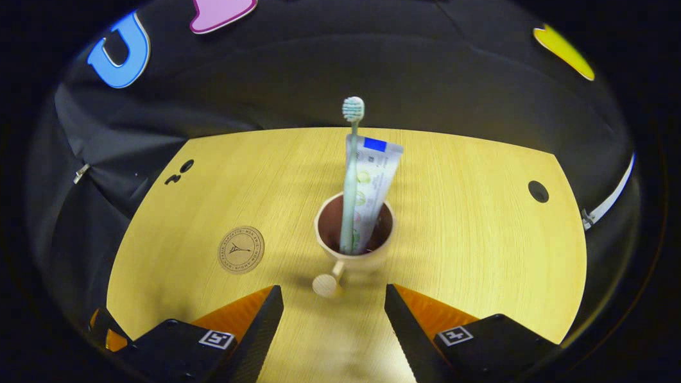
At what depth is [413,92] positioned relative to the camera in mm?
301

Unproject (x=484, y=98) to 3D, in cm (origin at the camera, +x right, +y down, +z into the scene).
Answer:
(25.4, -18.6, 26.0)

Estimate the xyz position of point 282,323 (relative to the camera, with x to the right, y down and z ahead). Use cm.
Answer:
(-7.4, 19.8, 21.3)

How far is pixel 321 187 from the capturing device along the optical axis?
35.4 cm

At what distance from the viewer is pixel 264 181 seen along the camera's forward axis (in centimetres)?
38.4

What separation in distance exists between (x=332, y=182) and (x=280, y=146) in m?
0.179

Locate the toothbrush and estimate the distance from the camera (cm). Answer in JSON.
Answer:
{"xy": [350, 171], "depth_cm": 19.3}

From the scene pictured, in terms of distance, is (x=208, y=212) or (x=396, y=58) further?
(x=208, y=212)

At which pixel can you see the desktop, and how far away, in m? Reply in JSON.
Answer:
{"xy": [470, 229], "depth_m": 0.260}

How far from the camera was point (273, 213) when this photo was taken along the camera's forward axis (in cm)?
33.1

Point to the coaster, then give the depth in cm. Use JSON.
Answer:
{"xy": [242, 250], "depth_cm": 29.2}

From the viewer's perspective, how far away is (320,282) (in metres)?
0.162

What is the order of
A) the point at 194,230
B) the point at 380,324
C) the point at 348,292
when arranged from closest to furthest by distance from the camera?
1. the point at 380,324
2. the point at 348,292
3. the point at 194,230

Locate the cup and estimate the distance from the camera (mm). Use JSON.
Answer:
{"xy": [375, 256], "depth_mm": 186}

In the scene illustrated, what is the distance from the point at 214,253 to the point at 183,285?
0.103 m

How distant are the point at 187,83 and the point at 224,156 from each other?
9.60 inches

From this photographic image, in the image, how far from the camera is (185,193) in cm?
40.4

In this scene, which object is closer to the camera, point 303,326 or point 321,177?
point 303,326

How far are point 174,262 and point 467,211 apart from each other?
54.2 cm

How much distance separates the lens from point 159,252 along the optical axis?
302 mm

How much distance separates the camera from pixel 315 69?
282 mm
